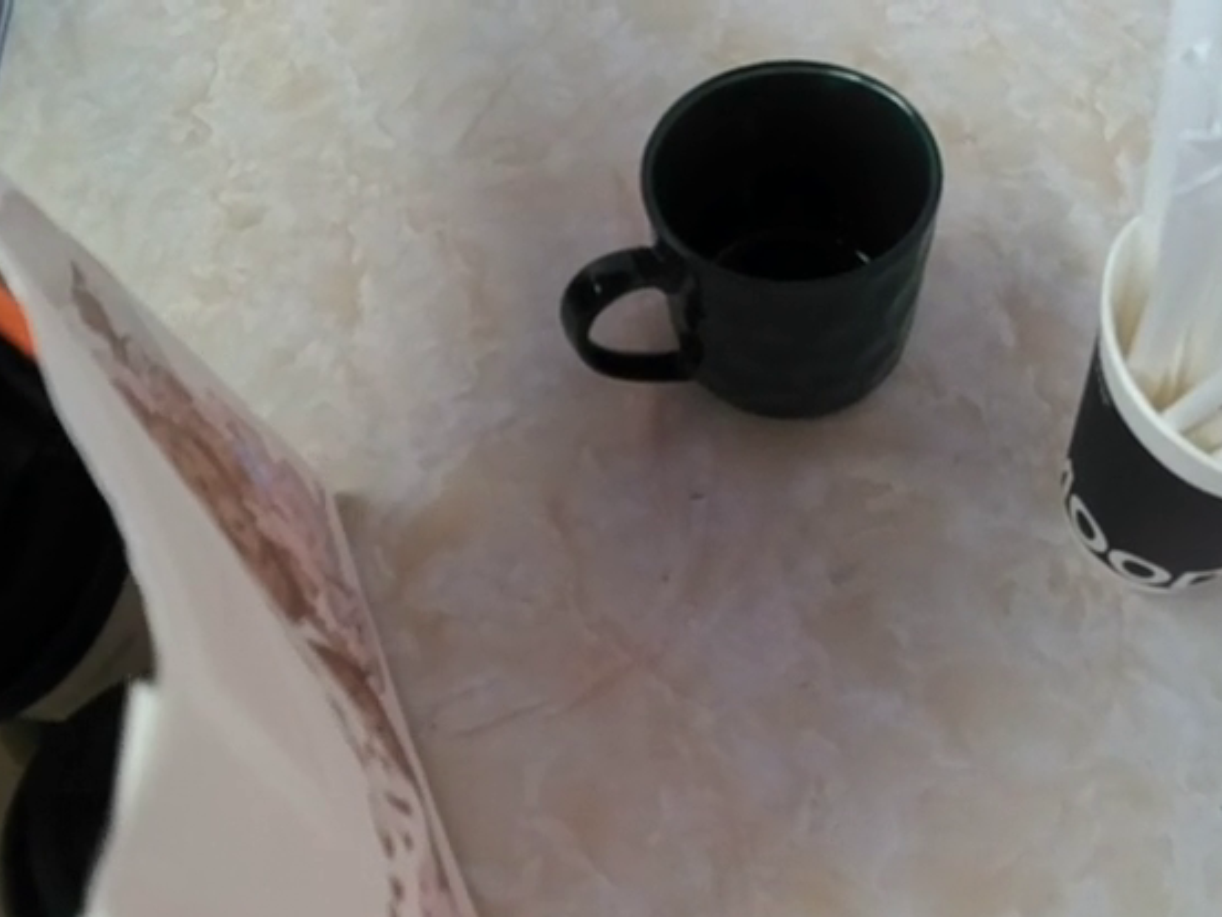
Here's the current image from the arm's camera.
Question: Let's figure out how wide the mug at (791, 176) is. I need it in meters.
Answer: About 0.083 m.

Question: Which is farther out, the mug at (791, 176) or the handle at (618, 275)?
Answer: The mug.

